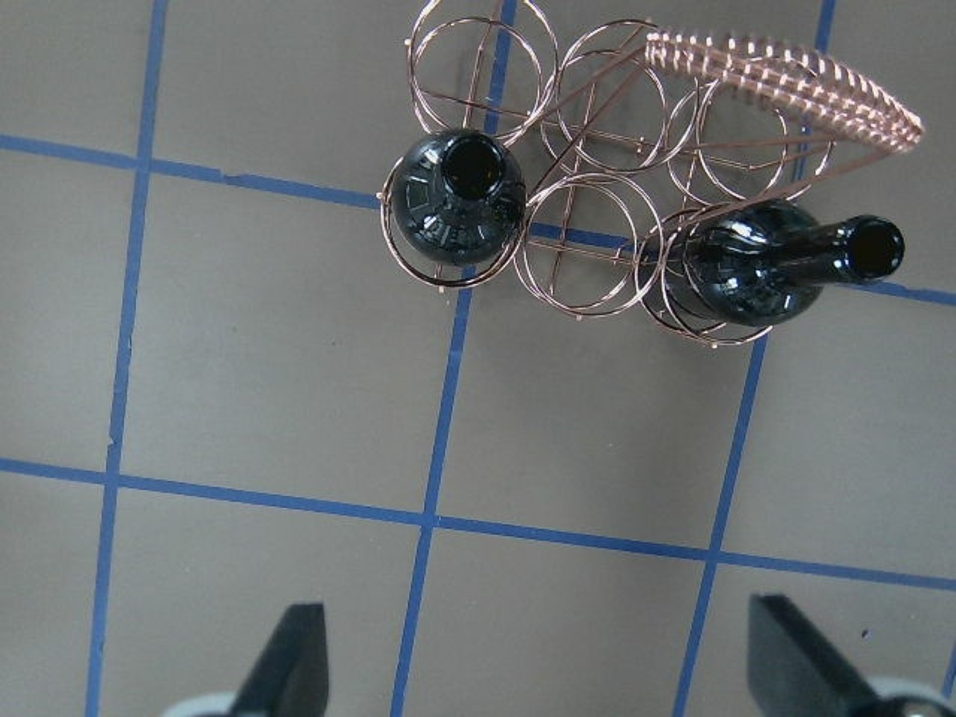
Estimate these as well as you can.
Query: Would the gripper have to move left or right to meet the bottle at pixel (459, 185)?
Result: left
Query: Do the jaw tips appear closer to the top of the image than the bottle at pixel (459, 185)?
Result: no
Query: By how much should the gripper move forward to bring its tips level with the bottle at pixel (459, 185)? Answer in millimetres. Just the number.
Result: 118
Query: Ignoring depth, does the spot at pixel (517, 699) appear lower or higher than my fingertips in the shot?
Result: lower
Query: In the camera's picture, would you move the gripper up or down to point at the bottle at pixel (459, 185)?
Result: up
